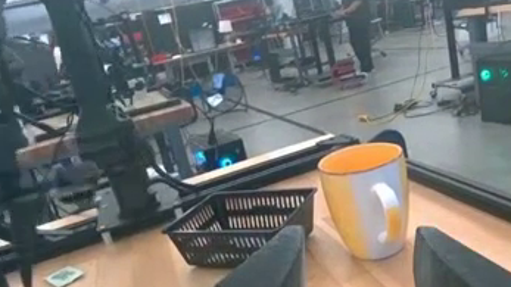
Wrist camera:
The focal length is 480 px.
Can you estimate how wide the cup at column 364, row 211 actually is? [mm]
roughly 79mm
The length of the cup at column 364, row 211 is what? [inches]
roughly 4.9in
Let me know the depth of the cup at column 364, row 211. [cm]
roughly 46.0cm
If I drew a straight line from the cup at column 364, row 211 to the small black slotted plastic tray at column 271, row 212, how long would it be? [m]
roughly 0.180m
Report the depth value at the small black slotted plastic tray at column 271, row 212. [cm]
roughly 60.7cm
